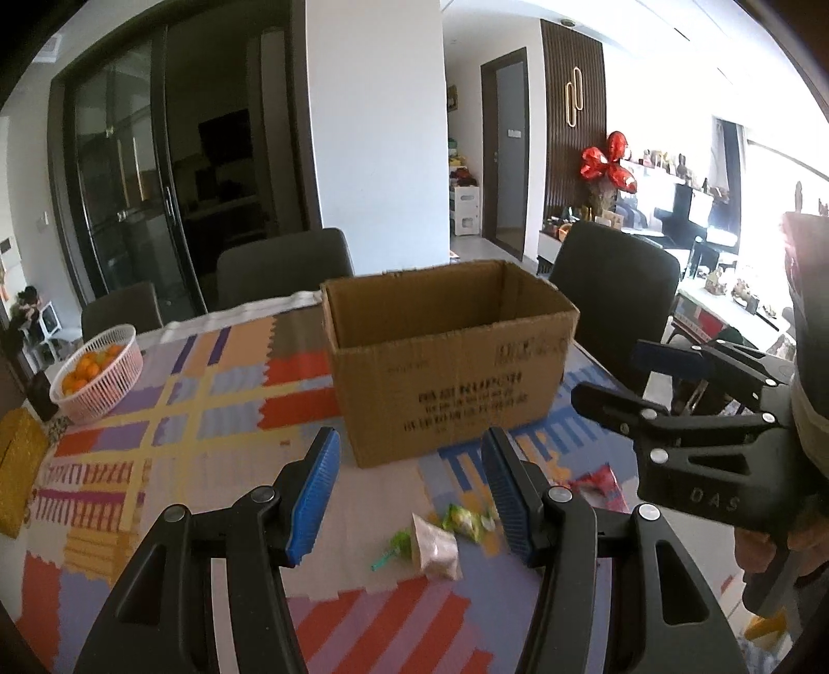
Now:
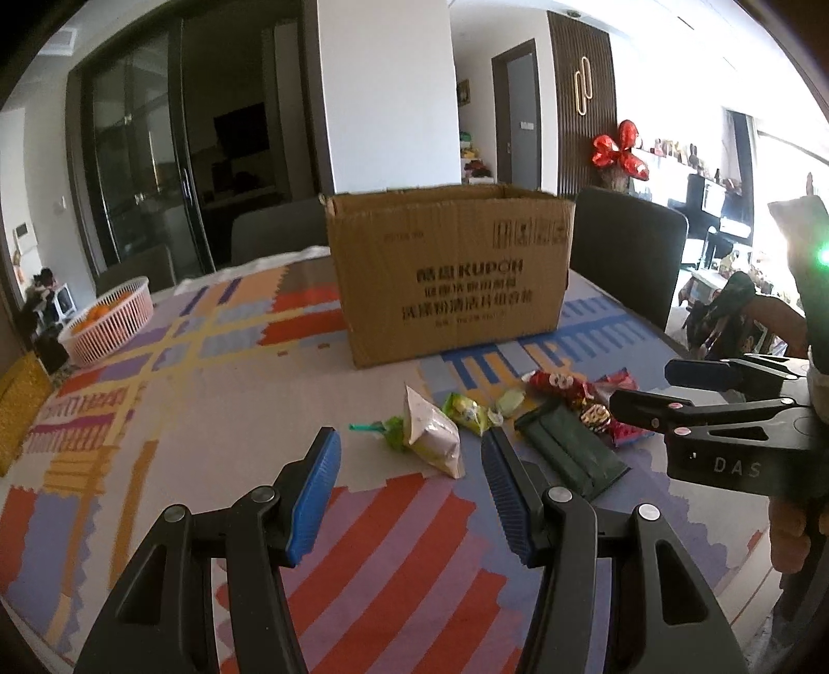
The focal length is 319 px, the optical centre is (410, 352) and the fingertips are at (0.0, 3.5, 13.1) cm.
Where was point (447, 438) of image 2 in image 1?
[448, 557]
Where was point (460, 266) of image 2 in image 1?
[461, 386]
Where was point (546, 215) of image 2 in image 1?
[548, 331]
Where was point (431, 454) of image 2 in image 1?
[435, 569]
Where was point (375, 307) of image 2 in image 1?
[378, 426]
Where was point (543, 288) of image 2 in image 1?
[539, 390]
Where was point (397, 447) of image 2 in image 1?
[405, 557]
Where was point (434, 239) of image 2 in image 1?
[438, 367]
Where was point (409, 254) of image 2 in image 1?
[411, 381]
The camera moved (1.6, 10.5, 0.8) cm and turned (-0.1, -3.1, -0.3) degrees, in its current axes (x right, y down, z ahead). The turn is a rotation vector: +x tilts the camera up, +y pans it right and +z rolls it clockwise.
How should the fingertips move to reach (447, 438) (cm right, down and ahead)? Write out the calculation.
In image 1: (448, 557)
Lens distortion: too large to triangulate
Depth ≈ 20.2 cm
Right of the camera ≈ 2.4 cm
Down from the camera ≈ 5.6 cm
From the fingertips = (right, down, depth) − fingertips = (2.4, 5.6, 20.2) − (0.0, 3.5, 13.1) = (2.4, 2.1, 7.1) cm
If I closed now, would that point be between the fingertips? no
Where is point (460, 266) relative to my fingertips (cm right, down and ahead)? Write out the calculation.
In image 1: (461, 386)
Lens distortion: small
Corrected for the turn = (461, 386) rotated by (0.1, 3.1, 0.3) degrees = (479, 386)
Disparity in y = 386 − 266 = 120 px
Pixels from centre = 386 − 352 = 34 px
Depth = (focal length × move down − pixels from centre × move ahead) ÷ disparity = (319 × 10.5 − 34 × 0.8) ÷ 120 = (3349.5 − 27.2) ÷ 120 = 3322.3 ÷ 120 = 27.7 cm
Right of the camera ≈ 4.5 cm
Down from the camera ≈ -7.8 cm
From the fingertips = (right, down, depth) − fingertips = (4.5, -7.8, 27.7) − (0.0, 3.5, 13.1) = (4.5, -11.3, 14.6) cm
If I closed now, would that point be between the fingertips? no
